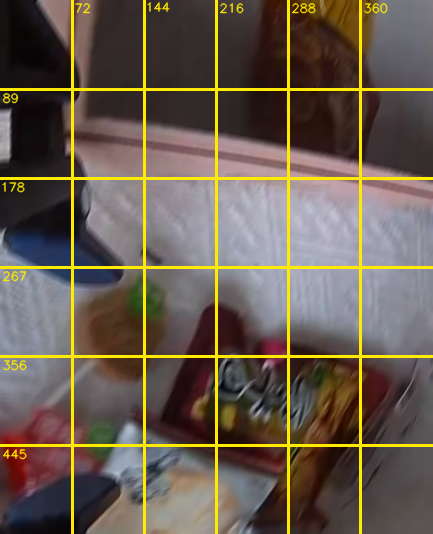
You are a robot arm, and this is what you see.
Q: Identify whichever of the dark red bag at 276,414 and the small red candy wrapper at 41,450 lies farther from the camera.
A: dark red bag
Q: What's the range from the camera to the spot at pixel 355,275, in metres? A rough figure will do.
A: 0.28
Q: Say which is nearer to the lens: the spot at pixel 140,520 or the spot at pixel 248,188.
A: spot at pixel 140,520
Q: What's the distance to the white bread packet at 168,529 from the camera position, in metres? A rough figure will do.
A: 0.20
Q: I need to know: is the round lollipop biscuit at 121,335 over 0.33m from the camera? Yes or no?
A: No.
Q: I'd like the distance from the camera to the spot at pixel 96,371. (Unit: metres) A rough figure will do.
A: 0.21
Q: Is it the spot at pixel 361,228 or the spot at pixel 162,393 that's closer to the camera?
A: spot at pixel 162,393
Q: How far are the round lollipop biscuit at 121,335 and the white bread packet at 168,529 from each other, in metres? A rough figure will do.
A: 0.08
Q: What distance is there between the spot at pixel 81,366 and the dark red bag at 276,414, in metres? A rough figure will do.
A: 0.09
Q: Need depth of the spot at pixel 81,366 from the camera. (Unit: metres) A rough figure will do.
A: 0.21
